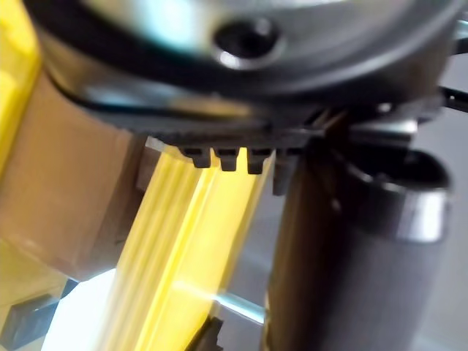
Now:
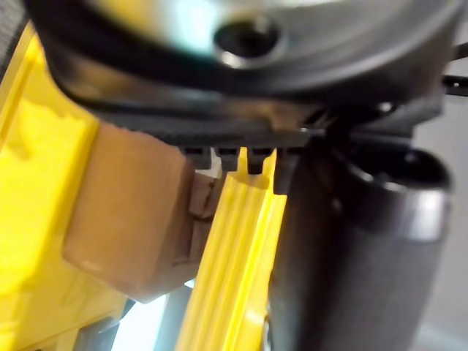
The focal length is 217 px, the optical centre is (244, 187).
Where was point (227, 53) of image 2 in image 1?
moved
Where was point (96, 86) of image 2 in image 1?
on the gripper
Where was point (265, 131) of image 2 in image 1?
on the gripper
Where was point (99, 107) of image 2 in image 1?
on the gripper
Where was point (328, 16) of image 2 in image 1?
on the gripper
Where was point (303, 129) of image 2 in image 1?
on the gripper
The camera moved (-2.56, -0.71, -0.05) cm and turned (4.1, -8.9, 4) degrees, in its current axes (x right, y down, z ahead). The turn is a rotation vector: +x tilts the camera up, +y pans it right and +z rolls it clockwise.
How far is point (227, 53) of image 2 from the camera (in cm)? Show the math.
Match in image 1: it moved, so can't triangulate
Estimated depth ~ 4.1 cm
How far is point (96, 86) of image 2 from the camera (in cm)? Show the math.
Match in image 1: it moves with the camera, so can't triangulate
Estimated depth ~ 4.6 cm
